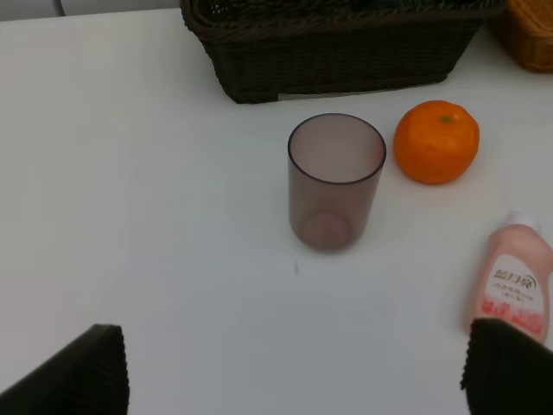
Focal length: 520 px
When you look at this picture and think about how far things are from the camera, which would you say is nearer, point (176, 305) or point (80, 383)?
Point (80, 383)

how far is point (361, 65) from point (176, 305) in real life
Roughly 0.289 m

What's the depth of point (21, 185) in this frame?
Roughly 0.479 m

